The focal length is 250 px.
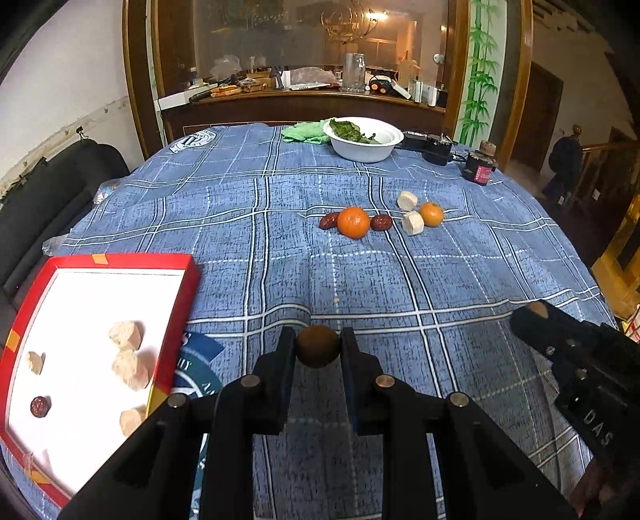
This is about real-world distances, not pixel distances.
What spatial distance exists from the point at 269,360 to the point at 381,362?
0.096 m

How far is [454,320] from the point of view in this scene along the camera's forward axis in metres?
0.181

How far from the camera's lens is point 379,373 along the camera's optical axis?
8.5cm

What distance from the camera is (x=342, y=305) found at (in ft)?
0.636

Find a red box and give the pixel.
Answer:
(188, 276)

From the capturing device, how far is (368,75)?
63.3cm

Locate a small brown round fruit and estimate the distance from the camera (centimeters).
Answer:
(318, 346), 10.9 centimeters

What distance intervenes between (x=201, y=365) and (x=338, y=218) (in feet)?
0.590

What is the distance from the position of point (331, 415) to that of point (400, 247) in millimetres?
177

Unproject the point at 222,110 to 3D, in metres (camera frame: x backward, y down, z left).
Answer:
(-0.714, -0.584, 0.347)

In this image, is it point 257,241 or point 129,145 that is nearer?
point 257,241

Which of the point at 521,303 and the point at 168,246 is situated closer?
the point at 521,303

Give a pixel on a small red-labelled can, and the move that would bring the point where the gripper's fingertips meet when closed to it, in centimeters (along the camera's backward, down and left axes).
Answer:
(480, 170), offset (-22.4, -21.9, -30.1)

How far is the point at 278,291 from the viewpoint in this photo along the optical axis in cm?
19.6

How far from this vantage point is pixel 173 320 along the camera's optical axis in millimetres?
153

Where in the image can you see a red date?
[40, 406]

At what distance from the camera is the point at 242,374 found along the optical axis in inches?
5.98

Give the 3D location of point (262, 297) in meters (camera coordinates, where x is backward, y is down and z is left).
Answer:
(-0.195, 0.021, 0.044)

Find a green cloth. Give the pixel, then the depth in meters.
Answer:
(304, 132), 0.465 meters

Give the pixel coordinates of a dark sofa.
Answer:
[48,192]

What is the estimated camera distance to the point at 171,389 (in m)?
0.137

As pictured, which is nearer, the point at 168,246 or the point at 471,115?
the point at 168,246

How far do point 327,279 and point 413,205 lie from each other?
15.9 centimetres
